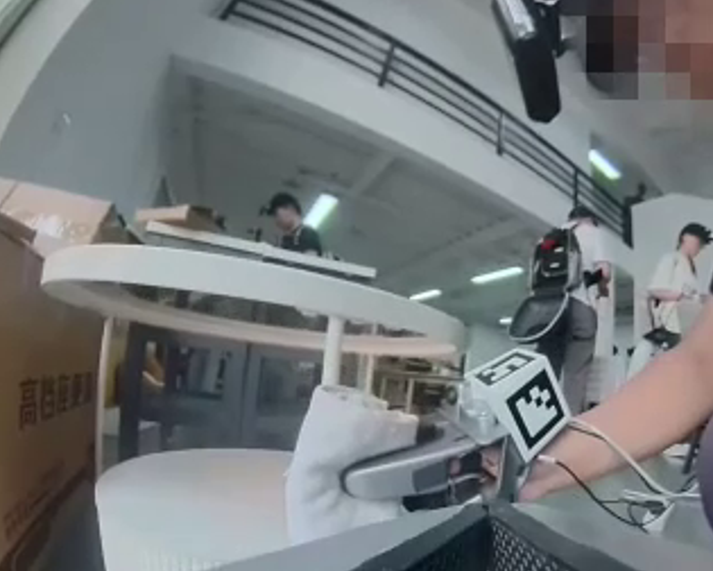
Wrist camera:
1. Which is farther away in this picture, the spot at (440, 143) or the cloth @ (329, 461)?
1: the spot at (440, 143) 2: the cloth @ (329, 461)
1
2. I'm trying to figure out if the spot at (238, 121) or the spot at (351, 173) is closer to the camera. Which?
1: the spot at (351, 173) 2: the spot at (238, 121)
2
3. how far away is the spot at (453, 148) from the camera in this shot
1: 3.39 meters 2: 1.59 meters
1
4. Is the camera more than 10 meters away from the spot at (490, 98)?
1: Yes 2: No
2
